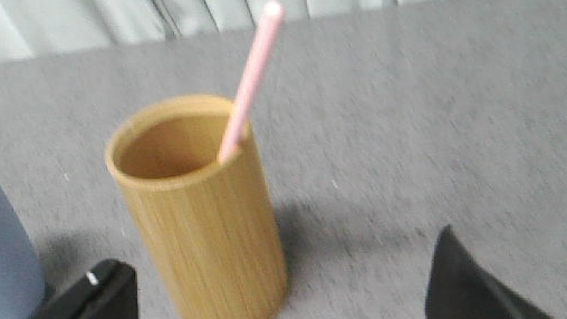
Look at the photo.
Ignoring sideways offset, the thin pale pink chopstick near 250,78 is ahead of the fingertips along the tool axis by 15 cm.
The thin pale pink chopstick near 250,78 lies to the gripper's left.
